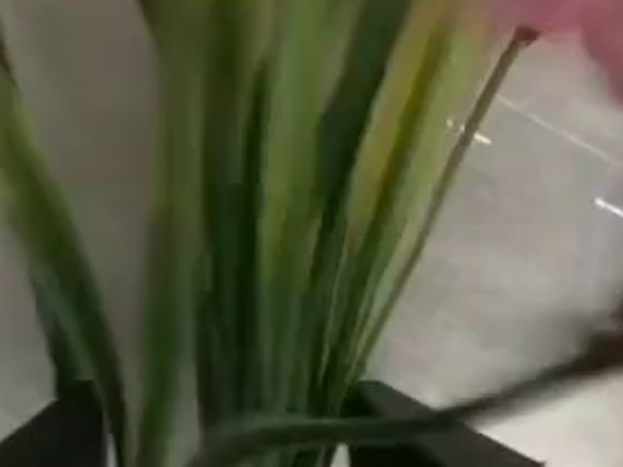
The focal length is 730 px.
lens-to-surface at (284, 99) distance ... 9.1 cm
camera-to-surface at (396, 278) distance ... 9.5 cm
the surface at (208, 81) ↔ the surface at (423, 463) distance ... 5.1 cm
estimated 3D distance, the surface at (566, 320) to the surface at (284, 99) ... 4.7 cm
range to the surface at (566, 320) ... 10.1 cm
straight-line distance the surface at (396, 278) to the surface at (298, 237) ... 1.3 cm
